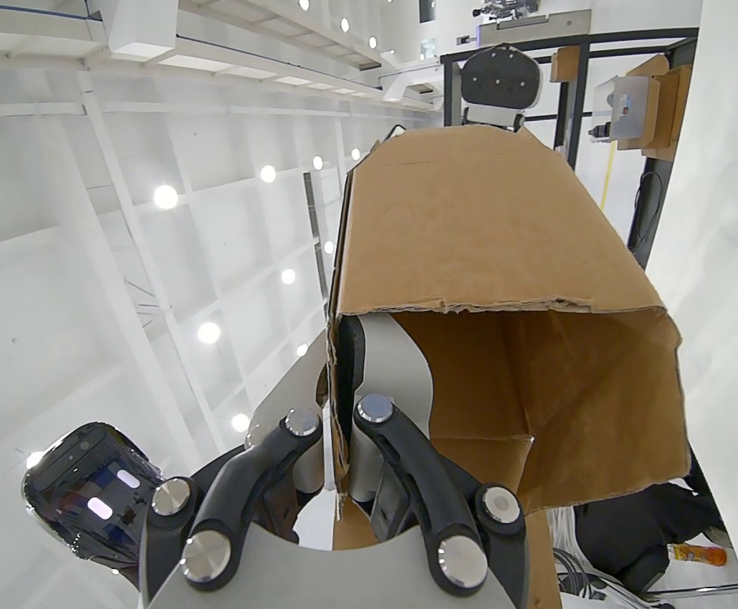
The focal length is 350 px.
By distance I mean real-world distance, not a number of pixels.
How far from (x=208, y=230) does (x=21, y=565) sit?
343.6cm

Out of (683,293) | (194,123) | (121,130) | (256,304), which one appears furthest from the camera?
(256,304)

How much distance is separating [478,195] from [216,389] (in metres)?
4.416

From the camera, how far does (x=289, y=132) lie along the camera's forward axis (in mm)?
4834

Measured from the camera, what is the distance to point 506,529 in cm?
6.4

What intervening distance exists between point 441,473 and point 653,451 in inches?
3.19

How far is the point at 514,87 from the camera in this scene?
0.248m

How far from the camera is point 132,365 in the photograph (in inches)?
119.46

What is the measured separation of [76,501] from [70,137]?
3.676 meters

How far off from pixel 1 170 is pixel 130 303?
4.491 ft

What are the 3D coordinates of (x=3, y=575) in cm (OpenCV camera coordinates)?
(-279.4, 207.5, 214.0)

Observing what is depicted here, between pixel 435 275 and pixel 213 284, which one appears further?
pixel 213 284

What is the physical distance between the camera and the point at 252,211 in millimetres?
4376

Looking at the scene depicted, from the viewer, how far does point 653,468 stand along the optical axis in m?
0.102

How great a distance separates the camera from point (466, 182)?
0.120 metres

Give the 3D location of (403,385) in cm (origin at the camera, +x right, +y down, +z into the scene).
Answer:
(0.8, 2.2, 9.2)

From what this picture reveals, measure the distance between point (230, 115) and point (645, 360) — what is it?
4917 mm

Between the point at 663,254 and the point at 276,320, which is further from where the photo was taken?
the point at 276,320

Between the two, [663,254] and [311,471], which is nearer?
[311,471]

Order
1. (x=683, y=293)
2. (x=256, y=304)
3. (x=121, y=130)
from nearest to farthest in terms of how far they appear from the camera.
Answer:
(x=683, y=293) < (x=121, y=130) < (x=256, y=304)

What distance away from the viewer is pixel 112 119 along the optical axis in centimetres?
305.5

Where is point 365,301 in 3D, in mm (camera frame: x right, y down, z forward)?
(-2, -1, 94)

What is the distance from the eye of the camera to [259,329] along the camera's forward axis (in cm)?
453.0
